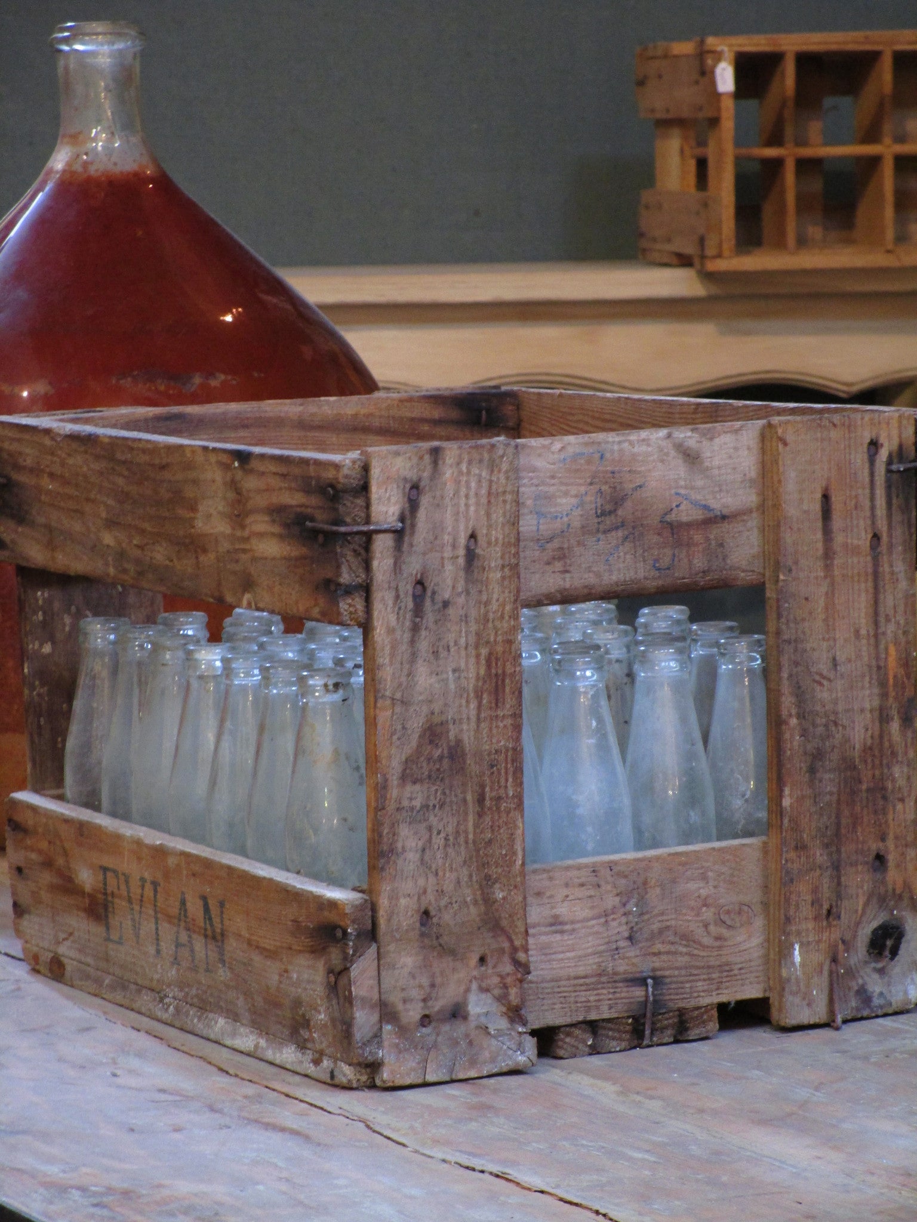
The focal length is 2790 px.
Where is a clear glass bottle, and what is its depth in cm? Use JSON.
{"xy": [667, 749], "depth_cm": 156.1}
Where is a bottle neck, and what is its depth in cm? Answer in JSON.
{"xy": [99, 105], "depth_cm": 201.3}
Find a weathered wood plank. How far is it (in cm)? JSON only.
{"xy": [449, 759], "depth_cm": 146.7}
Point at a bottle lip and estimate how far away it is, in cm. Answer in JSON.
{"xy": [97, 37], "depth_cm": 197.5}
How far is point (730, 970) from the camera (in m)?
1.547
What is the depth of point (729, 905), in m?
1.543
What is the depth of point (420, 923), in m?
1.462
